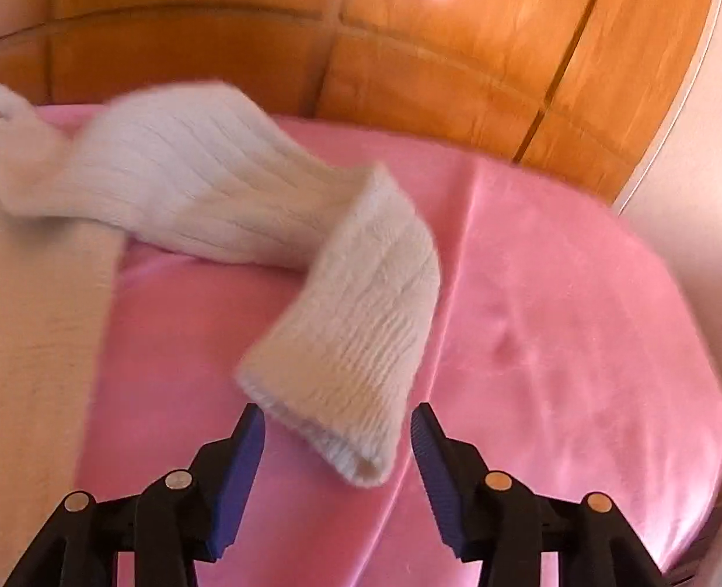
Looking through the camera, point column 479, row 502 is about 7 centimetres away.
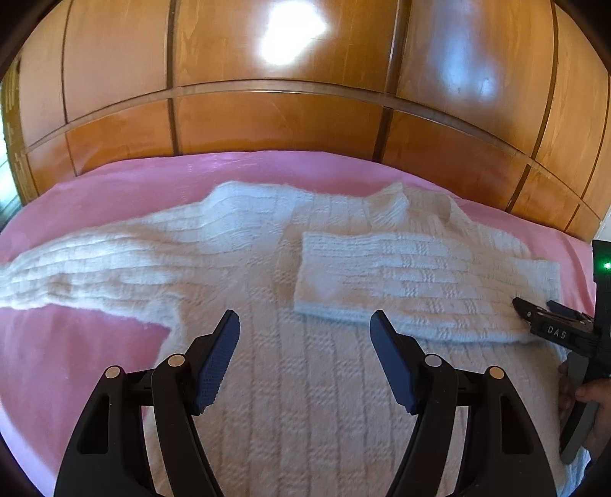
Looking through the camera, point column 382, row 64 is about 28 centimetres away.
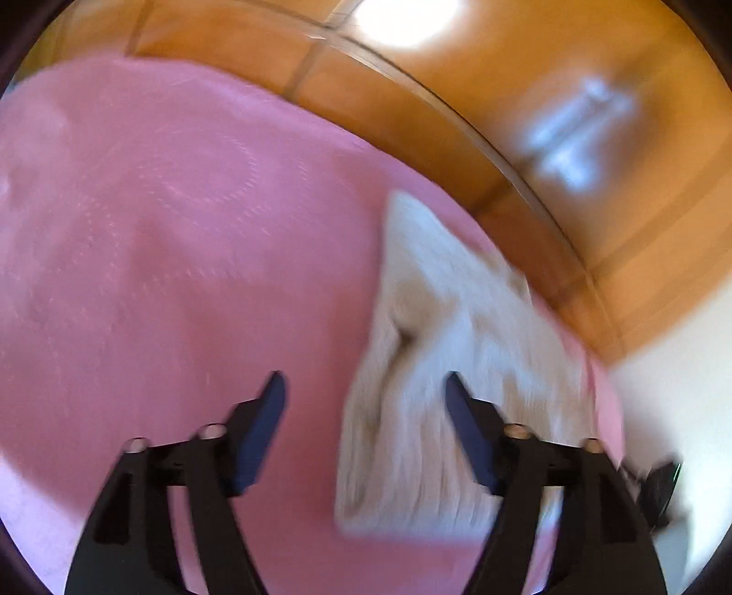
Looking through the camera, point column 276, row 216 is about 22 centimetres away.
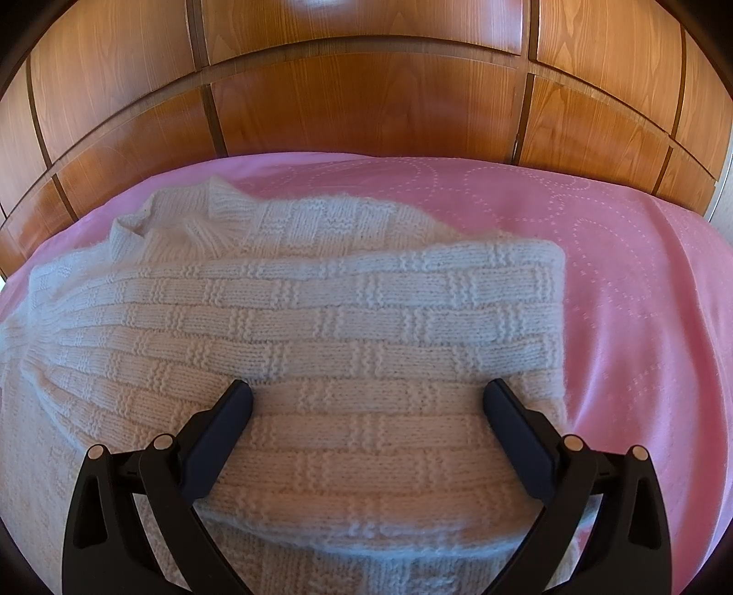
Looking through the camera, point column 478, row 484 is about 9 centimetres away.
